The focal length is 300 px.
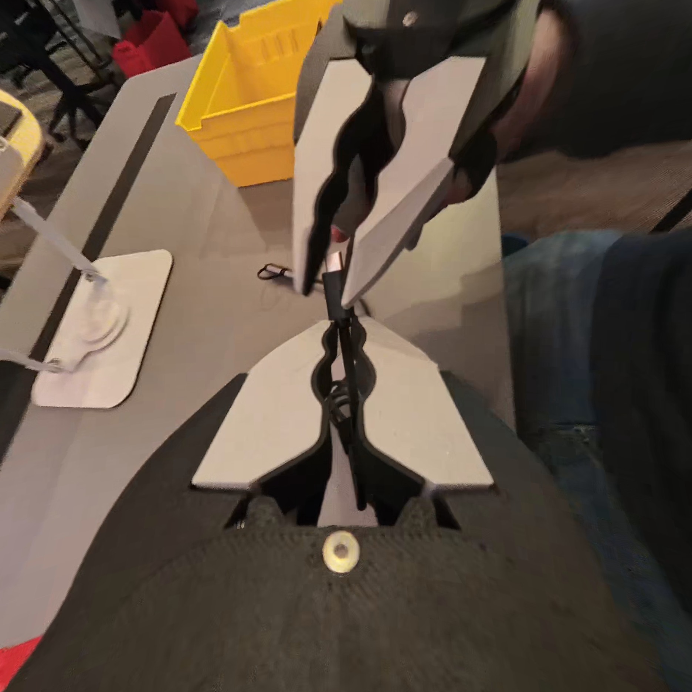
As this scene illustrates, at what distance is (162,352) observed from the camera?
1.187 feet

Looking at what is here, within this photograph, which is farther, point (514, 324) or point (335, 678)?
point (514, 324)

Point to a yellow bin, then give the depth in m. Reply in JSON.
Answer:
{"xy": [250, 117], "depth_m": 0.329}

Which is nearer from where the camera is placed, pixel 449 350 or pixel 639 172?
pixel 449 350

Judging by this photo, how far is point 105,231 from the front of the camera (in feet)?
1.595

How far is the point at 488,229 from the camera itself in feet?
1.007

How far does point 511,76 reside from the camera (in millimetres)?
104

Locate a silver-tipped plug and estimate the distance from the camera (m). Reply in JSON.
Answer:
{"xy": [331, 286], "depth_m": 0.125}

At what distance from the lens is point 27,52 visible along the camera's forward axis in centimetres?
162.7

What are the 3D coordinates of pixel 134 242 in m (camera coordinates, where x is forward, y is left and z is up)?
(0.456, 0.326, 0.160)

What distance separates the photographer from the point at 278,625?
0.042 m

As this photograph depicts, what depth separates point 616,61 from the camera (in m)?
0.163

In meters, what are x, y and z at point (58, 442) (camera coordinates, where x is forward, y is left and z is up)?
(0.355, 0.345, -0.116)

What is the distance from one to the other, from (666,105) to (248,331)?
0.367 meters

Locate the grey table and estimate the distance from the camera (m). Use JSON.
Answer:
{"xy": [203, 228], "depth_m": 0.426}

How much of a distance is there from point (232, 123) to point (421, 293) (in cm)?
28.9

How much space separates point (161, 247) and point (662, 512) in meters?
0.592

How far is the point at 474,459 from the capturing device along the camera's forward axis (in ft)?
0.224

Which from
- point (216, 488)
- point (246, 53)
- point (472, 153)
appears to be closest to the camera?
point (216, 488)

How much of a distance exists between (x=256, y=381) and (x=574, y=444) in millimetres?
277
